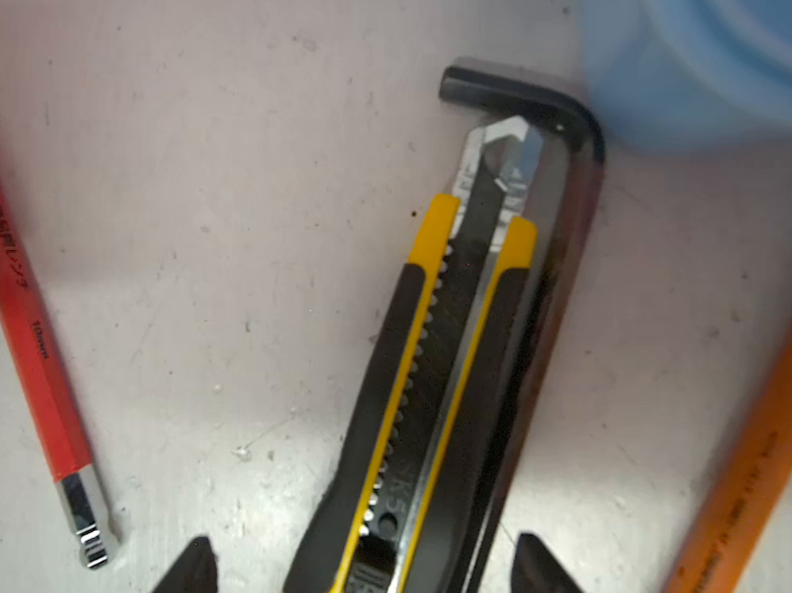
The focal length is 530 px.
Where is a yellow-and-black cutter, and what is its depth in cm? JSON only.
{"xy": [365, 582], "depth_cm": 13.3}
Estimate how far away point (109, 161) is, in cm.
16.8
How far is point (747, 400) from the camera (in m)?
0.130
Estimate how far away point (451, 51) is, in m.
0.144
